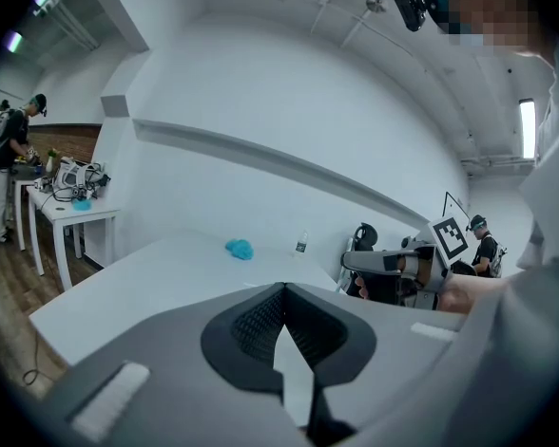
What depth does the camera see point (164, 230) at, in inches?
It's roughly 42.5 in from the lens.
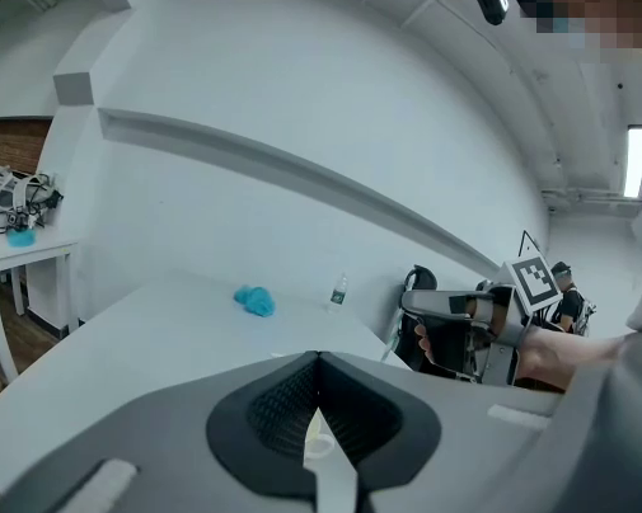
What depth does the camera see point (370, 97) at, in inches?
It's roughly 39.5 in from the lens.
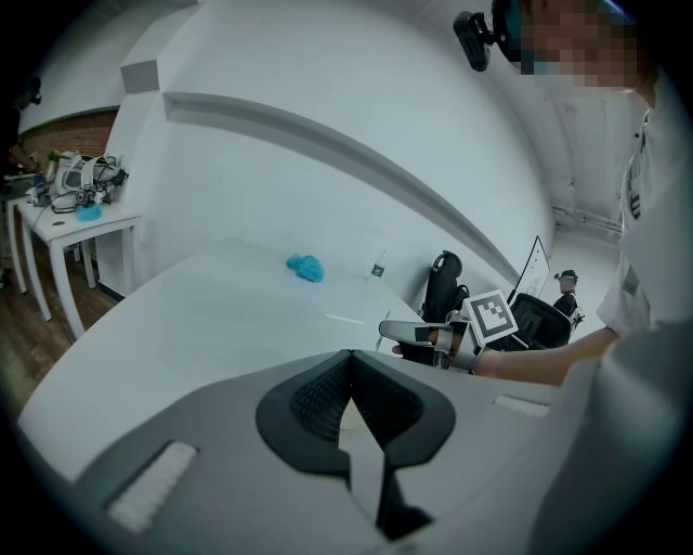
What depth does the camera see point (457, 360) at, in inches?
It's roughly 6.7 in from the lens.
